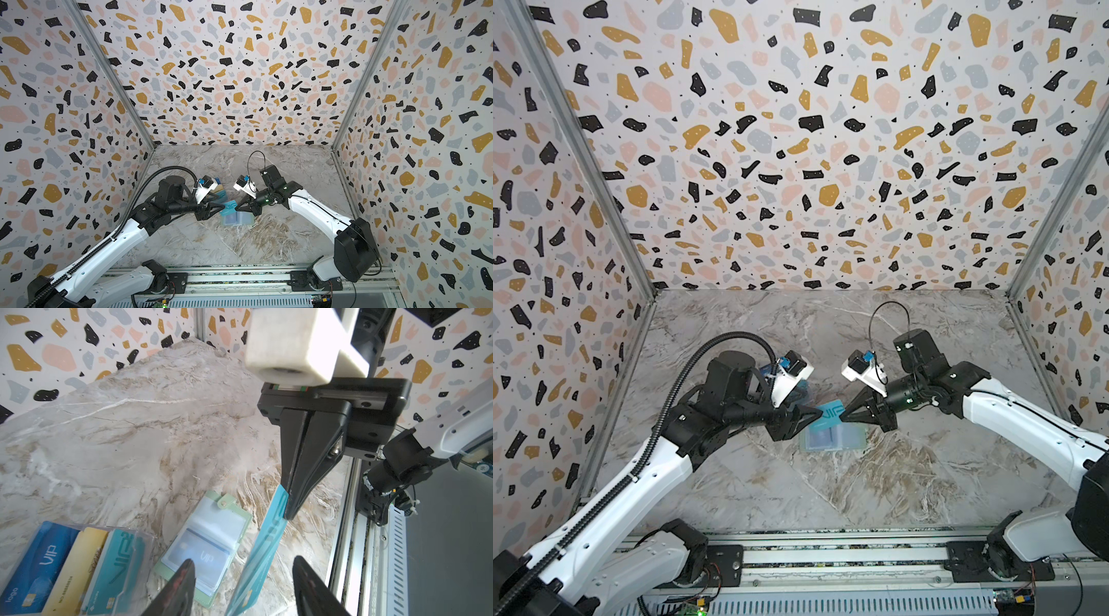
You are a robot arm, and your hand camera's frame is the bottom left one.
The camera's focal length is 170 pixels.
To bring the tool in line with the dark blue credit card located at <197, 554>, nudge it left.
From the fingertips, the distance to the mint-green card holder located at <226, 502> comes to 24.0 centimeters.
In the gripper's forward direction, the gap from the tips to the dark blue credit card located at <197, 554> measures 13.7 centimeters.
